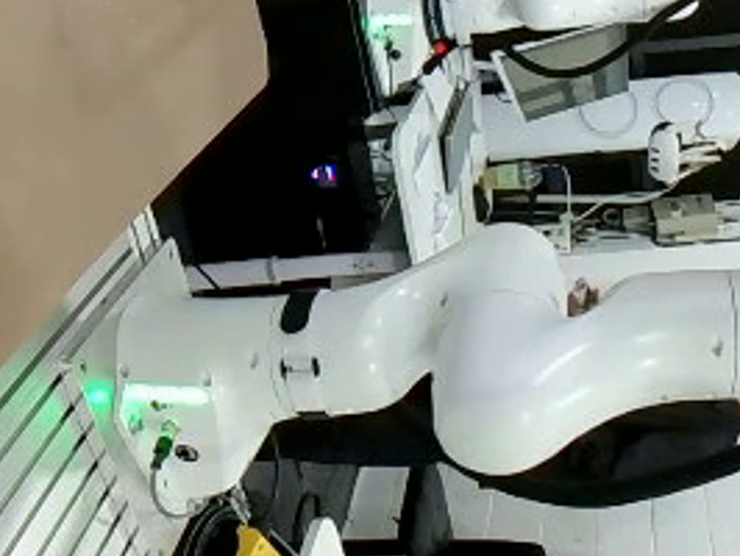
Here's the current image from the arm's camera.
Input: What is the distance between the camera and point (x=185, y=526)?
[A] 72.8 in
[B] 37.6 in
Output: B
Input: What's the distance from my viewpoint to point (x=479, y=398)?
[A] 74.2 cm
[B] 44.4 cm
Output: A
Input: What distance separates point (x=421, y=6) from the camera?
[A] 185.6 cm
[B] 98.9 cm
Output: A
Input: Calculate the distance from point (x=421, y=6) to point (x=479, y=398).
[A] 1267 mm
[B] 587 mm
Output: A
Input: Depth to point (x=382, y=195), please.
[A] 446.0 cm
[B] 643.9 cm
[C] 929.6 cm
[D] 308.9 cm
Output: D
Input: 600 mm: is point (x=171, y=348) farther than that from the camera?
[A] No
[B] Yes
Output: B
